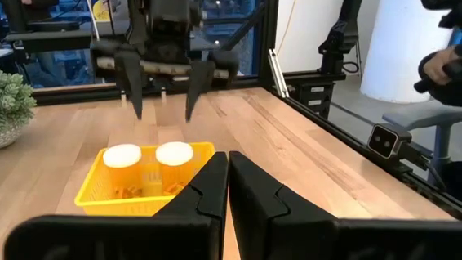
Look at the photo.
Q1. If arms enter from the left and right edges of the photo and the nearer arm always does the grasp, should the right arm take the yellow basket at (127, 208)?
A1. No

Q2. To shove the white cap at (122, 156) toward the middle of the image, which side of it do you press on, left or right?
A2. Left

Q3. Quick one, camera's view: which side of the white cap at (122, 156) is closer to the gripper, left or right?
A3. Right

